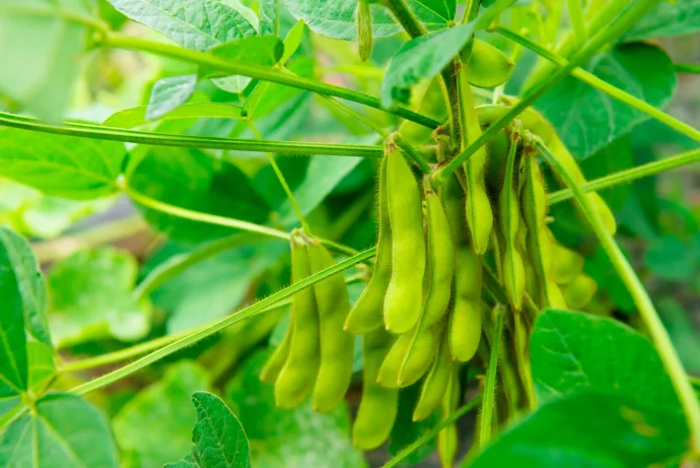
**I'm curious how long the green soybean pod at (403, 246) is. Reply in plain English.**
5.3 cm end to end.

**How long does the cluster of soybean pods measure from end to end? Reply in plain English.**
Maybe 11.3 cm.

